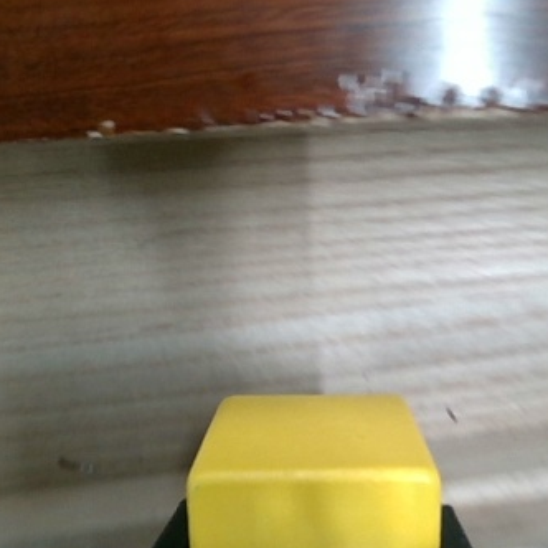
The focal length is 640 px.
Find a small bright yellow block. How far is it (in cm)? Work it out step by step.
Position in the image: (312, 491)
Opposite edges: (190, 545), (438, 545)
Apparent size = 438 - 190 = 248 px
True size: about 5.0 cm
Distance = focal length * true size / apparent size = 640 * 5.0 / 248 = 12.9 cm
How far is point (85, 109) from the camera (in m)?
0.14
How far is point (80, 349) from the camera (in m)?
0.23
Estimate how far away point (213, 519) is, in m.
0.13
